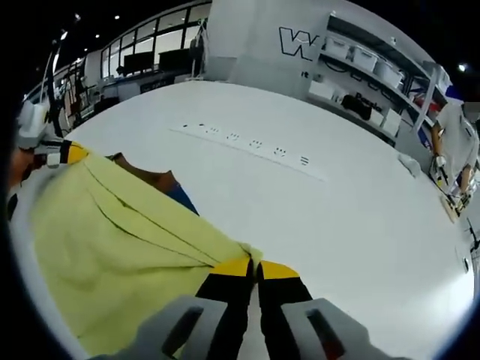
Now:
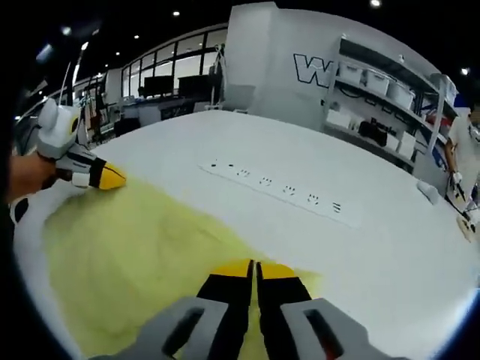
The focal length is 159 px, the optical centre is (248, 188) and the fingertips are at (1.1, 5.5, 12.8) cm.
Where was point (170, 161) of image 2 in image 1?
[145, 127]
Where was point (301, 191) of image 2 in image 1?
[268, 145]
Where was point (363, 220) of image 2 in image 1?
[334, 176]
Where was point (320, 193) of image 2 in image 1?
[288, 148]
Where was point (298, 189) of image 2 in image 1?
[265, 143]
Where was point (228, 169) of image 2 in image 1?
[198, 128]
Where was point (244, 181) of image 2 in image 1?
[212, 137]
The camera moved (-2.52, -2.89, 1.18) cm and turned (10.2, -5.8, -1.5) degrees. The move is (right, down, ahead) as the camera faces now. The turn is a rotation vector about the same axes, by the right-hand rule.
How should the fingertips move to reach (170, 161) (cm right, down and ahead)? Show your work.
In image 1: (145, 127)
Lens distortion: too large to triangulate
Depth ≈ 29.0 cm
Right of the camera ≈ -15.9 cm
Down from the camera ≈ -5.4 cm
From the fingertips = (right, down, depth) - fingertips = (-15.9, -5.4, 29.0) - (1.1, 5.5, 12.8) = (-17.0, -10.9, 16.2) cm
Between the fingers? no
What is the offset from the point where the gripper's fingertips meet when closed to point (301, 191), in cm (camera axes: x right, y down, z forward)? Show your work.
In image 1: (268, 145)
Lens distortion: too large to triangulate
Depth ≈ 25.2 cm
Right of the camera ≈ 8.6 cm
Down from the camera ≈ 0.6 cm
From the fingertips = (right, down, depth) - fingertips = (8.6, 0.6, 25.2) - (1.1, 5.5, 12.8) = (7.5, -4.9, 12.4) cm
Between the fingers? no
